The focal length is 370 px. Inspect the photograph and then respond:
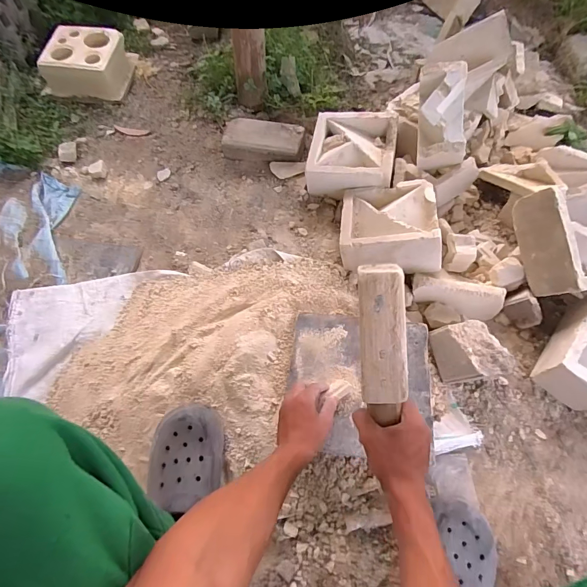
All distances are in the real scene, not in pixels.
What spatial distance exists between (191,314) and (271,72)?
0.747m

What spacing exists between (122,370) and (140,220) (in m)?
0.402

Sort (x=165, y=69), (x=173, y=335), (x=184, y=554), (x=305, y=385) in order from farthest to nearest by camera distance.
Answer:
(x=165, y=69), (x=173, y=335), (x=305, y=385), (x=184, y=554)

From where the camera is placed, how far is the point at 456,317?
73.7 centimetres

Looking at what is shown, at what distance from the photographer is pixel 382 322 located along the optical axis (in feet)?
1.243

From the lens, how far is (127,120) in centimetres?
111.3

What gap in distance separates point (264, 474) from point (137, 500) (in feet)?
0.438

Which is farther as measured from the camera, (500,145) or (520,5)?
(520,5)

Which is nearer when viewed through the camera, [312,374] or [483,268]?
[312,374]

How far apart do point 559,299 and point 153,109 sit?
1208 mm

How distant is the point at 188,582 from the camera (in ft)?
0.852

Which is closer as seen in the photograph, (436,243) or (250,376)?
(250,376)

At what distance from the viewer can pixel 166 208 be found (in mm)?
939

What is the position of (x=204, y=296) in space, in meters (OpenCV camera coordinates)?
(-0.178, 0.007, 0.747)

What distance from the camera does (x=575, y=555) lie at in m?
0.578

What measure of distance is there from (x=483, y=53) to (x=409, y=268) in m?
0.577

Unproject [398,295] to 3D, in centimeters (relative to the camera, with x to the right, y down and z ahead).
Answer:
(10.5, 0.2, 37.2)

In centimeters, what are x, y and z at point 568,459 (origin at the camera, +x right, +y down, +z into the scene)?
(48.1, 28.9, 65.2)

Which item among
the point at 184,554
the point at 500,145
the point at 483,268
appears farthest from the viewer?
the point at 500,145

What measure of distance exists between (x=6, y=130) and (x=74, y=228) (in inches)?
13.34

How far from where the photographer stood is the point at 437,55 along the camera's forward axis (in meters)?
0.963

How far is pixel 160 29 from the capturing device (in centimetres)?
131.0

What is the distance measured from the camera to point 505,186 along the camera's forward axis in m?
0.882
